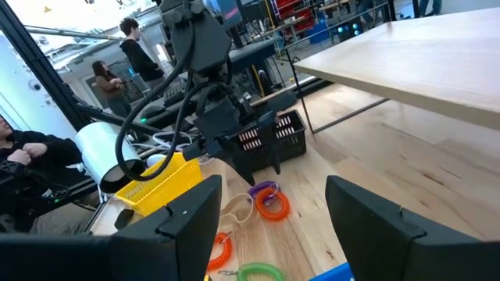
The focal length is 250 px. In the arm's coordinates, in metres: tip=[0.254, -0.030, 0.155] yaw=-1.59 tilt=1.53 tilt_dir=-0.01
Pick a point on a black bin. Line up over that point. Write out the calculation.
Black bin: pixel (293, 143)
Where the gripper would land: below the picture
Gap right in the picture ≈ 0.017 m
Gap up in the picture ≈ 0.325 m
Picture right, in the arm's axes = (cos(yaw), sin(yaw)) = (cos(-1.59), sin(-1.59)) = (-0.019, -1.000)
Picture up, in the arm's axes = (-sin(yaw), cos(yaw)) = (1.000, -0.019)
Move = gap right × picture right + gap up × picture up = 0.017 × (-0.019, -1.000) + 0.325 × (1.000, -0.019) = (0.325, -0.023) m
New position = tip + move = (0.254, -0.030) + (0.325, -0.023) = (0.579, -0.053) m
Length of the move = √(0.325² + (-0.023)²) = 0.326 m
Lined up before moving (within 0.02 m)? 0.326 ≥ 0.02, so no
